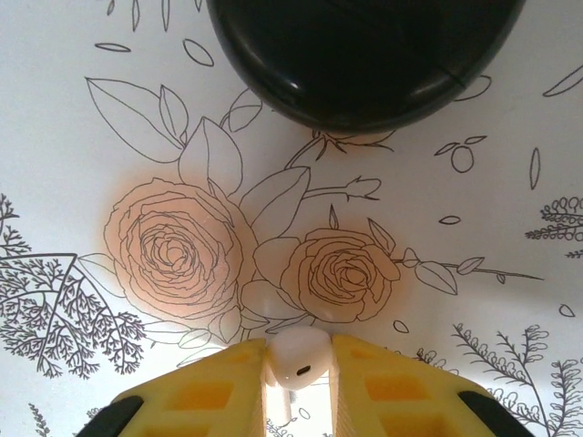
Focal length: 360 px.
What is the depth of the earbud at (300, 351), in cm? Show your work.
Real span ≈ 1.5 cm
Edge pixels: (299, 389), (301, 326)
Span in the image = √((301 − 299)² + (389 − 326)²) = 63 px
Distance = focal length × real span / span in the image = 360 × 1.5 / 63 = 8.6 cm
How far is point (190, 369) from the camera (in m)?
0.07
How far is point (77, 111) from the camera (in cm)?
8.1
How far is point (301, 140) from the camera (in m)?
0.08
